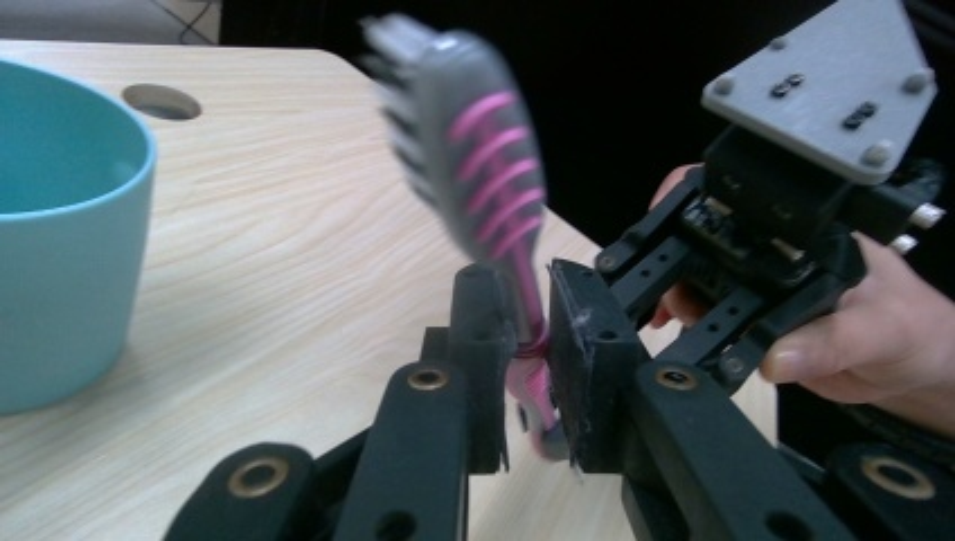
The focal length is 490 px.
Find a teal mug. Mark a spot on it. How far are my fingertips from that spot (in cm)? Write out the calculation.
Where the fingertips would meet: pixel (519, 303), depth ≈ 11.4 cm
Teal mug: pixel (77, 143), depth ≈ 18.7 cm
Forward = object depth − fingertip depth = 18.7 − 11.4 = 7.3 cm
Right of the fingertips ≈ -16.4 cm
Down from the fingertips ≈ -5.7 cm
Straight-line distance = √(forward² + right² + down²) = √(7.3² + (-16.4)² + (-5.7)²) = 18.8 cm
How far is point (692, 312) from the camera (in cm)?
20.9
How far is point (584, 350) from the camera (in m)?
0.08
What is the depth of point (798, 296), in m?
0.17
